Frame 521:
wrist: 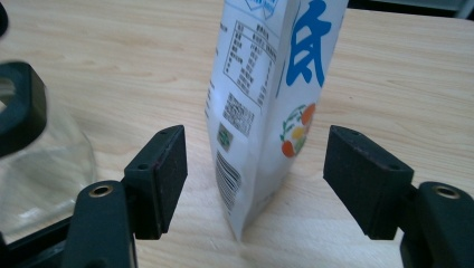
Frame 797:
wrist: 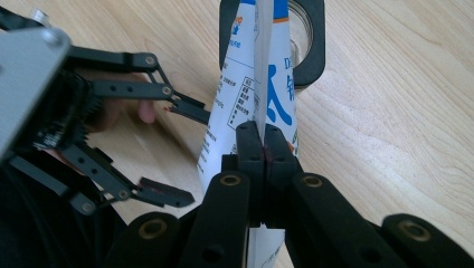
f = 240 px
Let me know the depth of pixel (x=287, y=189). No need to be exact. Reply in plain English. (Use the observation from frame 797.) Roughly 77 millimeters from the viewpoint.
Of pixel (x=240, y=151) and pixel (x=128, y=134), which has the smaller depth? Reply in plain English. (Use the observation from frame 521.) Should be pixel (x=240, y=151).
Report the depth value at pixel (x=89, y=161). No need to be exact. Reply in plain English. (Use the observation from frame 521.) It's roughly 202 millimeters from the lens.
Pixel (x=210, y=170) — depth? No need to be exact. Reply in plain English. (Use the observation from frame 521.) 191 millimeters.
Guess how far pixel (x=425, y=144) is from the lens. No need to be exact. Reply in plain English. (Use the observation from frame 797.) It's 239 millimeters away.
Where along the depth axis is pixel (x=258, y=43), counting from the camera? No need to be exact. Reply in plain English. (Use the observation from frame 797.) 97 millimeters, roughly.
